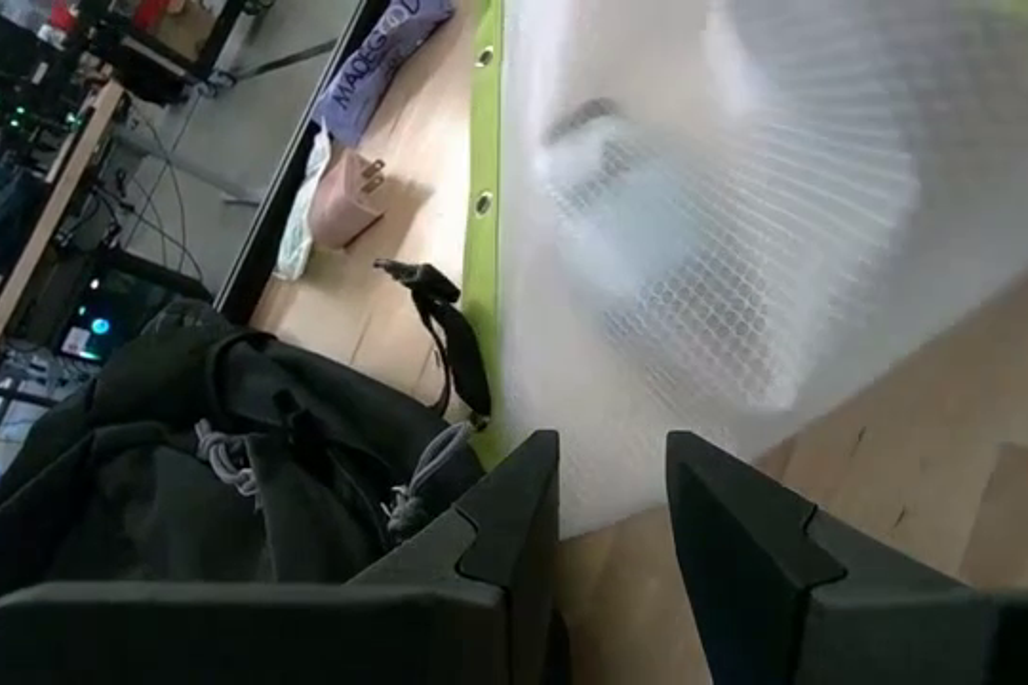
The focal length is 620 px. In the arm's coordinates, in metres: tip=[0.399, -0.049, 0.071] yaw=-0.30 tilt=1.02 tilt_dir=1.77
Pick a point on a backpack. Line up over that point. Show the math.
Backpack: pixel (229, 474)
Where the gripper would land: (780, 529)
Offset right in the picture ~ -0.213 m
Offset up in the picture ~ 0.043 m
Picture right, in the arm's axes = (cos(yaw), sin(yaw)) = (cos(-0.30), sin(-0.30)) = (0.955, -0.296)
Picture up, in the arm's axes = (-sin(yaw), cos(yaw)) = (0.296, 0.955)
Move = offset right * picture right + offset up * picture up = -0.213 * (0.955, -0.296) + 0.043 * (0.296, 0.955) = (-0.191, 0.104) m
Goal = tip + move = (0.399, -0.049) + (-0.191, 0.104) = (0.208, 0.055) m
Distance to move = sqrt((-0.191)**2 + 0.104**2) = 0.217 m
Lined up to begin with (within 0.02 m)? 0.217 >= 0.02, so no
